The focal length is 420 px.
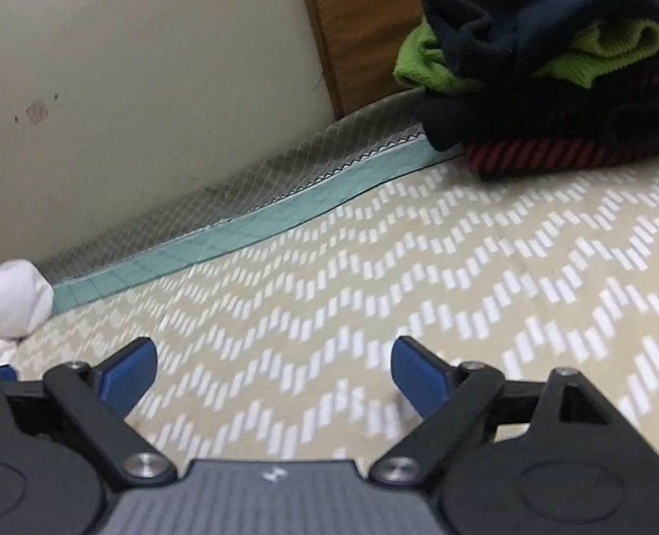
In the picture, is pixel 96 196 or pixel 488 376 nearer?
pixel 488 376

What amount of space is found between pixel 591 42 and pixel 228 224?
1.072 ft

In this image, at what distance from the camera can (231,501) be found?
50 millimetres

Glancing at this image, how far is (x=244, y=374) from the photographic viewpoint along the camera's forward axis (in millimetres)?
200

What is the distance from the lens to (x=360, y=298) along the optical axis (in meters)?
0.22

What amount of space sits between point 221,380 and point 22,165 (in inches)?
18.01

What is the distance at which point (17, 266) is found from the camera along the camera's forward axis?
0.36 m

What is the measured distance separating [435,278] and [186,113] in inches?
13.33

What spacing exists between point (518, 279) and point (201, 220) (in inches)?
13.47

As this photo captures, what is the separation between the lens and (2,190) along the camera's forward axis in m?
0.46

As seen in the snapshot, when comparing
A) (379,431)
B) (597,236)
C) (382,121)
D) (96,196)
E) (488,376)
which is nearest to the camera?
(488,376)

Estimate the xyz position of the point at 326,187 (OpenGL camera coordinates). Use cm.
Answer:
(-0.2, 6.7, -35.4)

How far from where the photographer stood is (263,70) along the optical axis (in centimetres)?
39.5

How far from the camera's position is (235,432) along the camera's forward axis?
0.557 ft

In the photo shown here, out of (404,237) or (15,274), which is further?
(15,274)

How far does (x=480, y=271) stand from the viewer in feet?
0.64

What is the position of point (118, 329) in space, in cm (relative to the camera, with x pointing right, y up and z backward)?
(-15.7, -4.9, -29.2)

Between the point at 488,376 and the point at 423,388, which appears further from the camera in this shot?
the point at 423,388

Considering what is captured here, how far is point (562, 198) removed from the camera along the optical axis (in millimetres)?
210

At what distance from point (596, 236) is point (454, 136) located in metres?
0.12

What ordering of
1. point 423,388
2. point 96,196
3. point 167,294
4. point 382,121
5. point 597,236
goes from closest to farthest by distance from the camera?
point 423,388 < point 597,236 < point 167,294 < point 382,121 < point 96,196

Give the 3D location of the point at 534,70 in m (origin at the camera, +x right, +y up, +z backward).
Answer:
(0.125, 0.111, -0.211)

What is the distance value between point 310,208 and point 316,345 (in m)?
0.16
